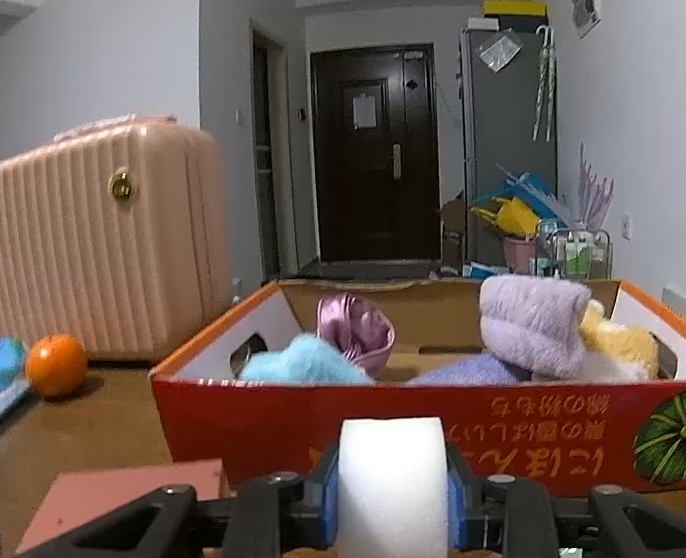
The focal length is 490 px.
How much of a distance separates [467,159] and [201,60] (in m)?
1.689

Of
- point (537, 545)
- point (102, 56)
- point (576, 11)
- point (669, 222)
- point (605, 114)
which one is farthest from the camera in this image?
point (102, 56)

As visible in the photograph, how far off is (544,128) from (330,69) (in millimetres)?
2590

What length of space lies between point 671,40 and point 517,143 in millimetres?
1710

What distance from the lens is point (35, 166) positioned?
43.5 cm

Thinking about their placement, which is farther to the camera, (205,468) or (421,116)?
(421,116)

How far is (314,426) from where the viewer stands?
240 mm

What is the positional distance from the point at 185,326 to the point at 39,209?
207 millimetres

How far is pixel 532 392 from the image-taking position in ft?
0.703

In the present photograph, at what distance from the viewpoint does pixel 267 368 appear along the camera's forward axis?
25.0 centimetres

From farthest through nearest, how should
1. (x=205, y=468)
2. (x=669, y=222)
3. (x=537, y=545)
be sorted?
(x=669, y=222), (x=205, y=468), (x=537, y=545)

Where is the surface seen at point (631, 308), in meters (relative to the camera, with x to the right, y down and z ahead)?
(0.247, 0.020, 0.374)

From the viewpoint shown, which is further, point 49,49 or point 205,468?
point 49,49

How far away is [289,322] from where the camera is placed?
460 mm

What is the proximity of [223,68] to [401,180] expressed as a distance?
2.311 metres

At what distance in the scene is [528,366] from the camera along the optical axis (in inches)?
10.57

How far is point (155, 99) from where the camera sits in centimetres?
264.3

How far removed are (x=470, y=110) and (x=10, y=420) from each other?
287.3cm

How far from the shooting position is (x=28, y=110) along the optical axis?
279.8 cm

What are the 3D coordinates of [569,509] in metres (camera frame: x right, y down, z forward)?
(0.045, 0.045, 0.083)

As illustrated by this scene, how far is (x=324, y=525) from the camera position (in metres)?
0.092

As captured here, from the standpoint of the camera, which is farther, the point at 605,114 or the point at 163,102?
the point at 163,102

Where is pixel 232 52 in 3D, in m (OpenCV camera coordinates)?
(-0.754, -1.510, 2.999)
